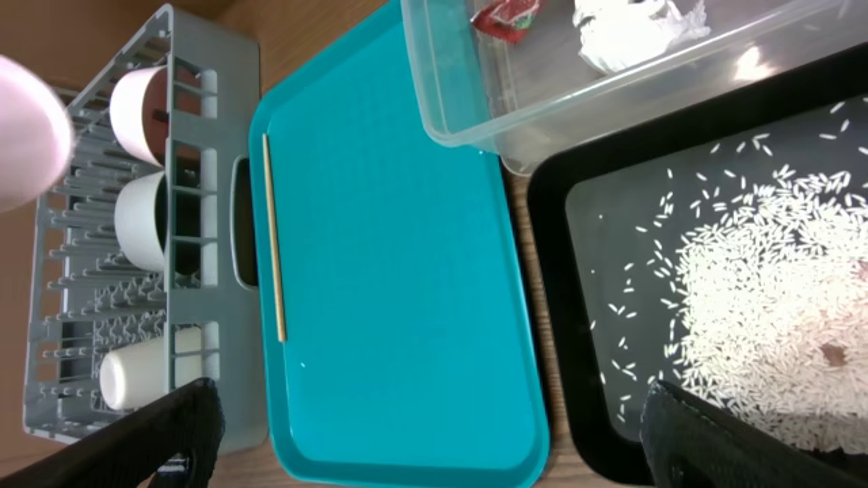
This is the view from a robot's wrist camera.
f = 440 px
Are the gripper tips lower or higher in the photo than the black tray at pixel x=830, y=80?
Lower.
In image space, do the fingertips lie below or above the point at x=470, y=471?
Above.
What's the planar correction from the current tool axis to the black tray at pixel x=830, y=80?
Right by 18.5 cm and up by 5.5 cm.
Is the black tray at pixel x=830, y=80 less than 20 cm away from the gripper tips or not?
No.
